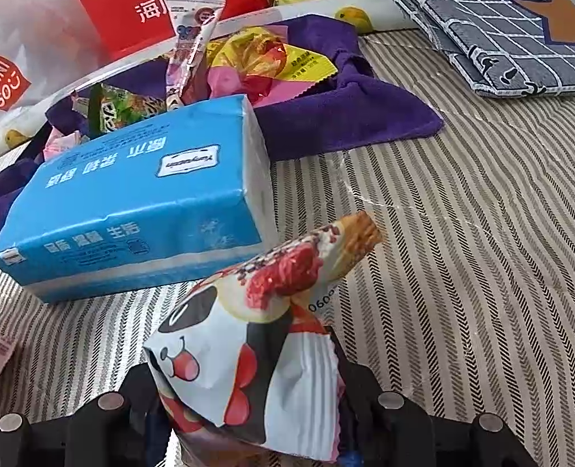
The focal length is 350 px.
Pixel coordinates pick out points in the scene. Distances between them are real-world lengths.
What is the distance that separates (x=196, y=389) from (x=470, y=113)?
250mm

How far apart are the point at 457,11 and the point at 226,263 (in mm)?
296

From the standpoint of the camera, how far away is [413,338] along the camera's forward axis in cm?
13.0

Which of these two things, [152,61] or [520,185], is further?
[152,61]

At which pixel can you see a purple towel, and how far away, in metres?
(340, 114), 0.200 metres

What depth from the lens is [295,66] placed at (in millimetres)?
221

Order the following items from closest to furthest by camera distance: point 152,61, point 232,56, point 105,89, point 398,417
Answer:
point 398,417 → point 232,56 → point 105,89 → point 152,61

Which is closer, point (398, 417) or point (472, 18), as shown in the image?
point (398, 417)

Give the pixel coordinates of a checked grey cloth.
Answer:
(510, 24)

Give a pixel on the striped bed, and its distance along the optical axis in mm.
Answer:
(510, 250), 145 mm

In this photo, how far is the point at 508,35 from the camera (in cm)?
24.1

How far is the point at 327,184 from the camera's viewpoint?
200 millimetres

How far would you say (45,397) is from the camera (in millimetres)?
139

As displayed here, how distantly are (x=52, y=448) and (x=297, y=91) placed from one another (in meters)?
0.228

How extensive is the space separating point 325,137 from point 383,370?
0.141m

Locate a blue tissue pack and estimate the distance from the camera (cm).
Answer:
(142, 199), 13.3 cm

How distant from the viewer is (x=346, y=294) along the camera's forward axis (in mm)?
151

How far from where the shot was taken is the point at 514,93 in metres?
0.204

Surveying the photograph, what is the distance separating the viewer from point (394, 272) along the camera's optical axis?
0.153m

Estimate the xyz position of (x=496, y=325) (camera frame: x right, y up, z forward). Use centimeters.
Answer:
(8.9, -3.7, 12.3)

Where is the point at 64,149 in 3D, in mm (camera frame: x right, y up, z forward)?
(-184, 73, 242)
